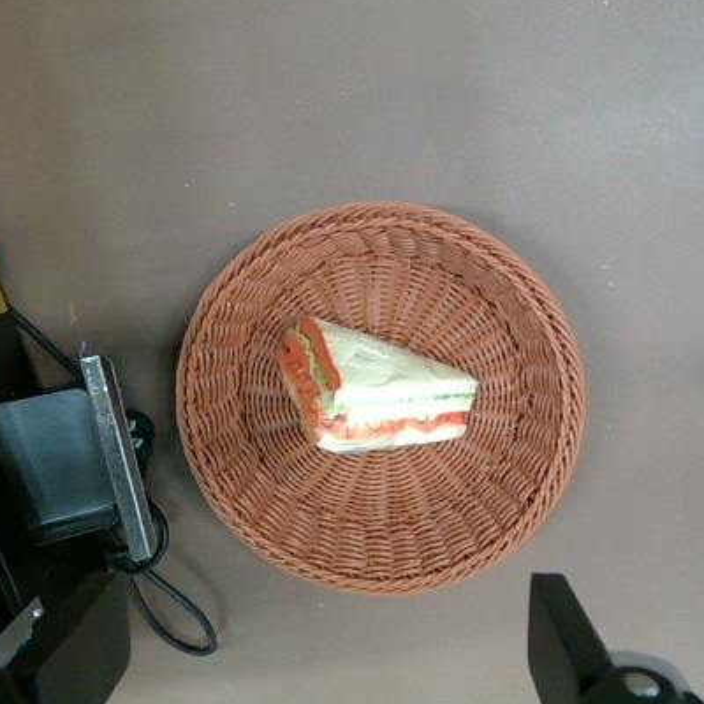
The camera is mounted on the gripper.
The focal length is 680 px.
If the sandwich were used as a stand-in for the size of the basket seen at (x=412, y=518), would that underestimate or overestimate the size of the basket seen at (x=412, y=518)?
underestimate

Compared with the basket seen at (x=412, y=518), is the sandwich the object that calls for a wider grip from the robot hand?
no

